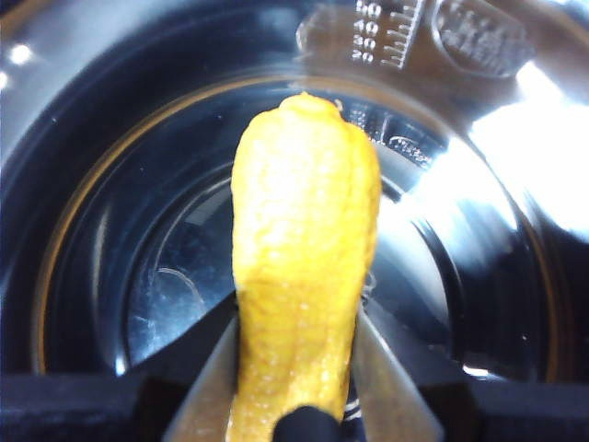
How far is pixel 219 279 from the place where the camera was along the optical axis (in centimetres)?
17.7

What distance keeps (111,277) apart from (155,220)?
28 millimetres

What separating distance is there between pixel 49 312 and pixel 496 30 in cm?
16.5

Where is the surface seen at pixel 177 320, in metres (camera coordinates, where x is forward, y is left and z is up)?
(0.177, 0.053, -0.043)

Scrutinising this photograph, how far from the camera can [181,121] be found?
0.148 m

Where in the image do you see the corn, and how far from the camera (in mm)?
[299,276], 100 mm

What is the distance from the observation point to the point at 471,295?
0.158 m

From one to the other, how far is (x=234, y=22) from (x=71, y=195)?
0.080 m

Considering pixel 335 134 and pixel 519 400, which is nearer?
pixel 519 400

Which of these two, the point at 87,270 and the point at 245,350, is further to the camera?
the point at 87,270

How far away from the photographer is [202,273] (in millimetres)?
178

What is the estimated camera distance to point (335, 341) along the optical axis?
10.7 centimetres

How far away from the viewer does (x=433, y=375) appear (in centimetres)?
8.3

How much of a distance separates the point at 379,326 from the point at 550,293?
6.2cm

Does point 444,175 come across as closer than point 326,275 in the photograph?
No

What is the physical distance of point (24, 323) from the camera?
14.2 cm

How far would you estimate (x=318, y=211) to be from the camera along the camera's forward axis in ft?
0.322

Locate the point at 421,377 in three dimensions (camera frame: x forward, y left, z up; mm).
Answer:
(83, -24, -32)

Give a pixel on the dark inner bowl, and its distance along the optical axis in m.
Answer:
[120,238], 0.164 m
